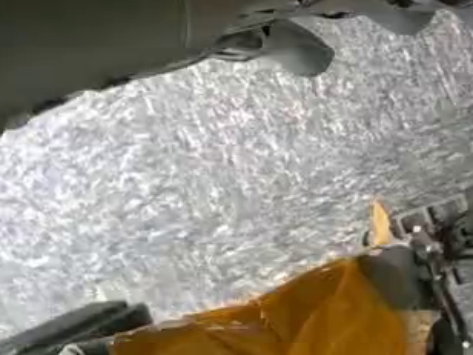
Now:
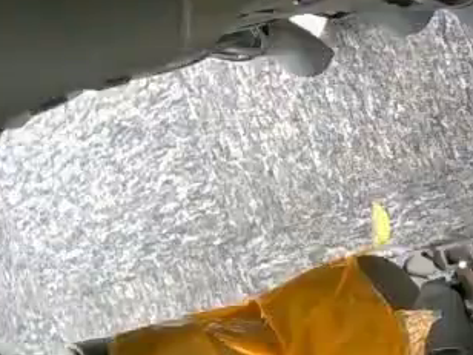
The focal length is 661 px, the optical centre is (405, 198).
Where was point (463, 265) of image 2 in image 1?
[417, 229]
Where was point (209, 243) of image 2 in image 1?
[175, 236]
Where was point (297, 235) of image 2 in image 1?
[260, 220]
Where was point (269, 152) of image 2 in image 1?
[227, 141]
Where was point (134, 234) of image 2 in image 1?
[100, 235]
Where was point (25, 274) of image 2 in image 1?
out of view
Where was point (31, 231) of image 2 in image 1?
out of view
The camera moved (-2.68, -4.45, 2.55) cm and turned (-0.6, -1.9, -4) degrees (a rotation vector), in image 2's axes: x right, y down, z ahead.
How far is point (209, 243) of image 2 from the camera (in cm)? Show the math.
Same point in image 1: (175, 236)
Lens distortion: small
Without the rotation = (175, 236) rotated by (0.6, 1.9, 4) degrees = (198, 213)
Shift in y = 213 - 243 = -30 px
Pixels from centre = 213 - 198 = 15 px
Depth = (focal length · move down - pixels from centre · move ahead) / shift = (661 · (-4.45) - 15 · 2.55) / (-30) = (-2941.45 - 38.25) / (-30) = -2979.7 / (-30) = 99.3 cm
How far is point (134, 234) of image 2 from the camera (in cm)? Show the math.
Same point in image 1: (100, 235)
Lens distortion: small
Without the rotation = (100, 235) rotated by (0.6, 1.9, 4) degrees = (125, 207)
Shift in y = 207 - 234 = -27 px
Pixels from centre = 207 - 198 = 9 px
Depth = (focal length · move down - pixels from centre · move ahead) / shift = (661 · (-4.45) - 9 · 2.55) / (-27) = (-2941.45 - 22.95) / (-27) = -2964.4 / (-27) = 109.8 cm
